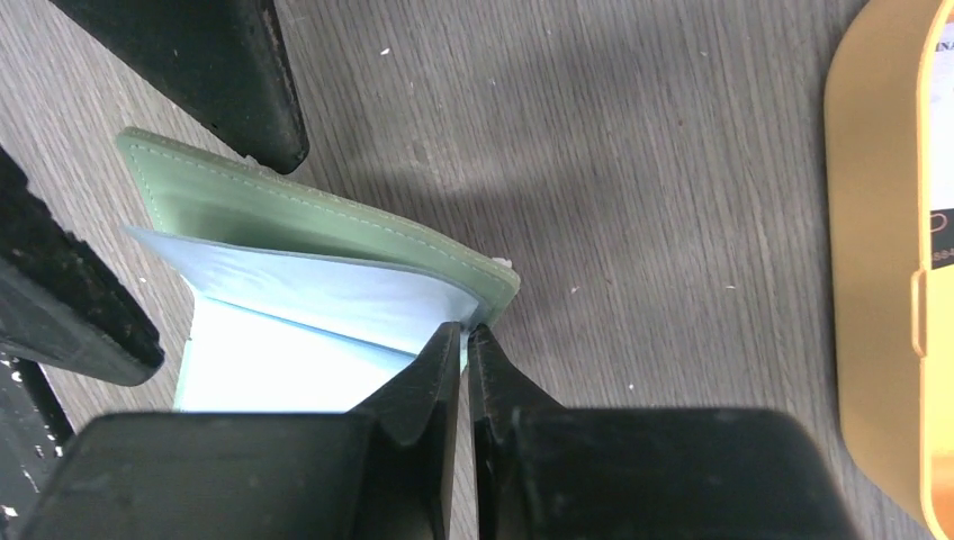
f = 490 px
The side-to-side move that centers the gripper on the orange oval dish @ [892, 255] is 12.0 centimetres to the right.
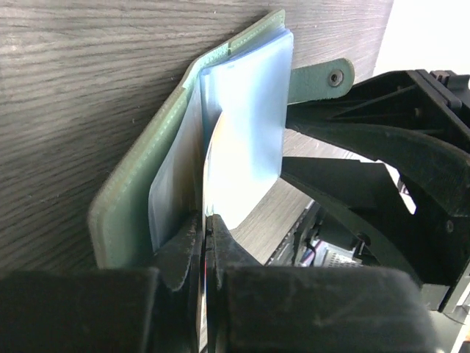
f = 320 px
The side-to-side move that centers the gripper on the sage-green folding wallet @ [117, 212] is 2.4 centimetres to the left.
